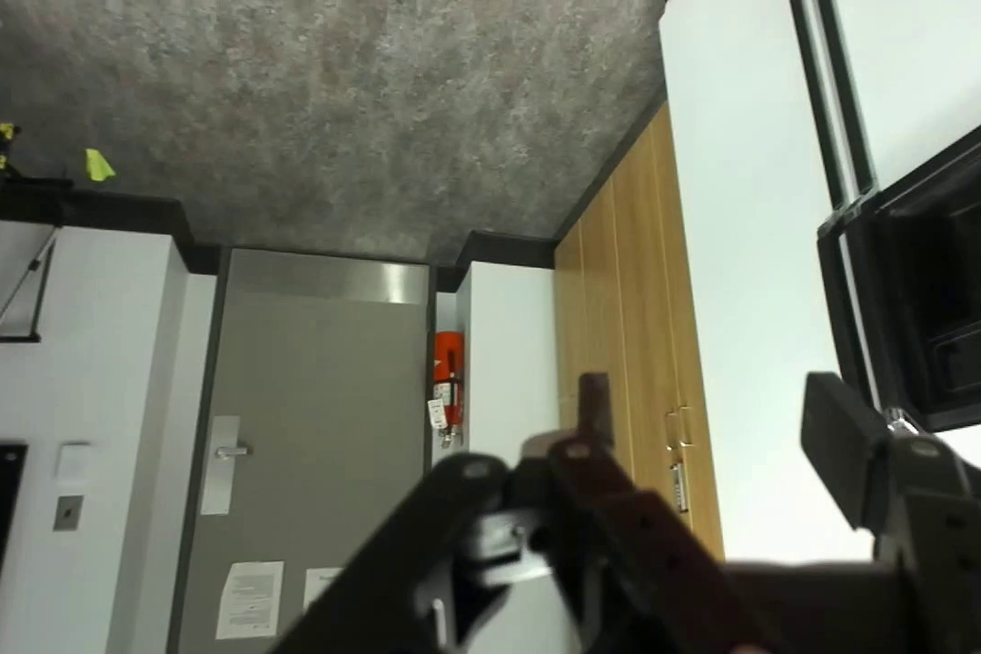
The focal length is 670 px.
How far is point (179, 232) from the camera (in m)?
3.03
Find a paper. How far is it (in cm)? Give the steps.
Pixel: (252, 602)
Edge pixels: (221, 597), (280, 603)
Span in the image = √((280 - 221)² + (603 - 597)²) = 59 px
Actual span ≈ 23.6 cm
Depth = focal length × actual span / span in the image = 670 × 23.6 / 59 = 268.0 cm
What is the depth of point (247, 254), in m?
3.27
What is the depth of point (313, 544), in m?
2.91
